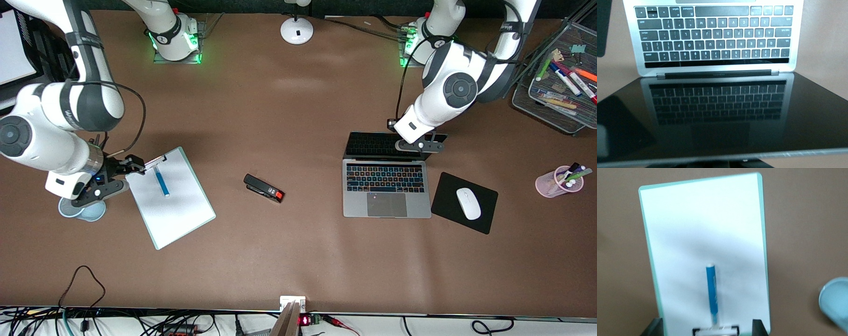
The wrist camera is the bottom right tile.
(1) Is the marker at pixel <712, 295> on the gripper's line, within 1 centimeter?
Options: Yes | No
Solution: No
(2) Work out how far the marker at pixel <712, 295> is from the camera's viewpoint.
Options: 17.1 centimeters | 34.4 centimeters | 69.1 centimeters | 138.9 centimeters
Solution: 34.4 centimeters
